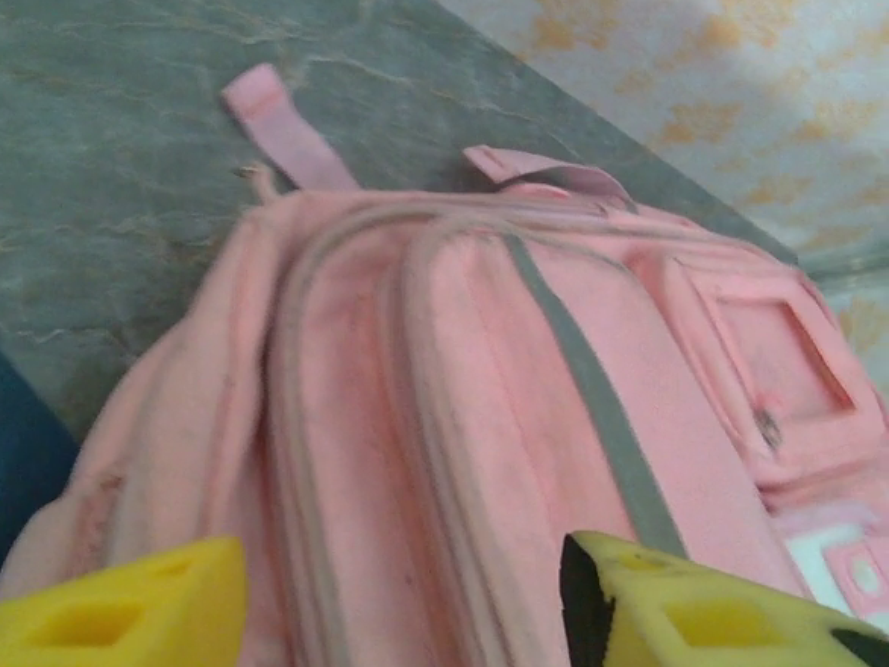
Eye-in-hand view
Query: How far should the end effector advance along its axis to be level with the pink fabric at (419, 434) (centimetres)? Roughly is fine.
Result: 5 cm
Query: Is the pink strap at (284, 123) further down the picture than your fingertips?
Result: no
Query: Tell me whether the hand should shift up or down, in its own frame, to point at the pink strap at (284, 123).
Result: up
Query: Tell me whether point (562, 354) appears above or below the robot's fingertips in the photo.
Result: above
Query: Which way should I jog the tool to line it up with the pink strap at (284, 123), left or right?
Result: left
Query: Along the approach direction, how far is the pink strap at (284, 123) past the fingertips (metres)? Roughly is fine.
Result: 0.18 m
